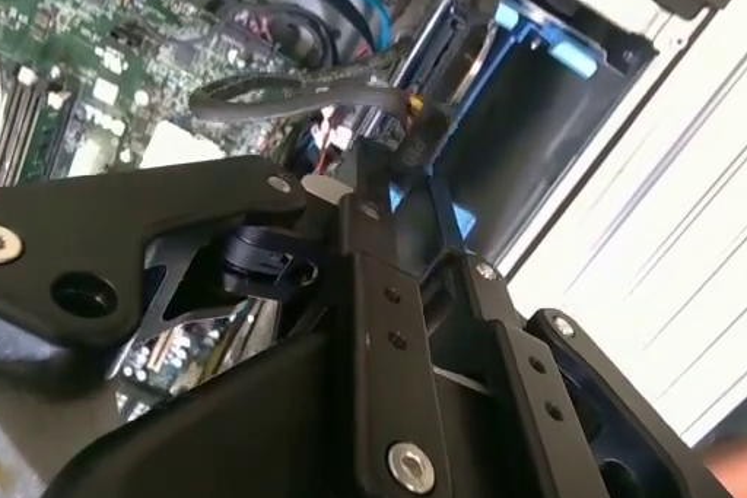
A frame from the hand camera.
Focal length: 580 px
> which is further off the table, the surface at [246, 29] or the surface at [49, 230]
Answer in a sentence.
The surface at [49, 230] is higher.
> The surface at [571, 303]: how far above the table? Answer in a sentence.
Its height is 0.000 m.
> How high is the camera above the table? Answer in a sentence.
It's 0.352 m up.
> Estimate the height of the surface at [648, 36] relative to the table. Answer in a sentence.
It's 0.157 m up.
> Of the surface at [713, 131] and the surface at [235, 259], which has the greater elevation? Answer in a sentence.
The surface at [235, 259] is higher.
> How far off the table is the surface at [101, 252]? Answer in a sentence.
It's 0.290 m up.
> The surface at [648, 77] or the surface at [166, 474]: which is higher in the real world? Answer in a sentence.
It's the surface at [166, 474].
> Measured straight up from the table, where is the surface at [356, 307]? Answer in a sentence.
Its height is 0.280 m.
